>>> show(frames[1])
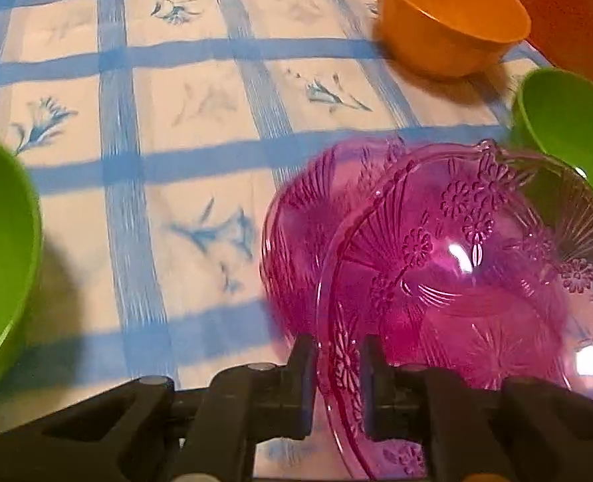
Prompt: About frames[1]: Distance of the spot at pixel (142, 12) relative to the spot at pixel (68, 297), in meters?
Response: 0.272 m

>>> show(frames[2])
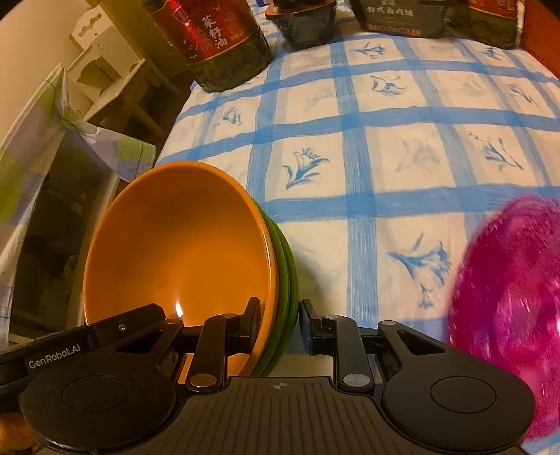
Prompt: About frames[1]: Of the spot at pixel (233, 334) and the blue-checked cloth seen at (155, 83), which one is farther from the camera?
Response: The blue-checked cloth seen at (155, 83)

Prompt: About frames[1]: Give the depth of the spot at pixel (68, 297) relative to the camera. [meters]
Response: 0.257 m

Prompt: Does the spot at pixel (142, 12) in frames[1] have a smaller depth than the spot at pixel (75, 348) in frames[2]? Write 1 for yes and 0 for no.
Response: 0

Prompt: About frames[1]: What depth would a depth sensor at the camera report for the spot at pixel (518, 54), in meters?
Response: 0.485 m

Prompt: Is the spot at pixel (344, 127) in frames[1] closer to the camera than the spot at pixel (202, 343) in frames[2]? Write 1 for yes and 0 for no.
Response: 0

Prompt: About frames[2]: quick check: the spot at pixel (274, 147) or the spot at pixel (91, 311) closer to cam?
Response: The spot at pixel (91, 311)

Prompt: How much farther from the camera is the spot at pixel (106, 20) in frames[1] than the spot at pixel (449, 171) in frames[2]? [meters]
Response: 0.170 m

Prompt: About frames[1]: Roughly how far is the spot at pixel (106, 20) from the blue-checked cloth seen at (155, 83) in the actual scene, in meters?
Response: 0.100 m

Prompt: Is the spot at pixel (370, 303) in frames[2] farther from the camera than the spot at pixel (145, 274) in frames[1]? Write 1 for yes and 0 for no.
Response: 0

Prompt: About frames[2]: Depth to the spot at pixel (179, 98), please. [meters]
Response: 1.431 m

